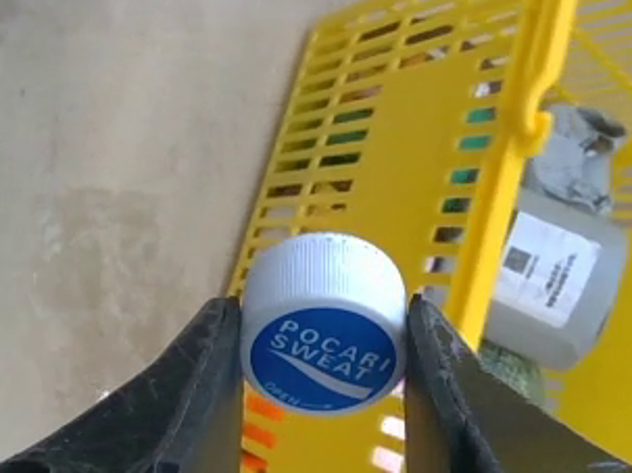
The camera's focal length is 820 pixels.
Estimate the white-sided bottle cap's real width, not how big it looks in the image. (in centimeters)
2.7
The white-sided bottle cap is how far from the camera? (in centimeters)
13.5
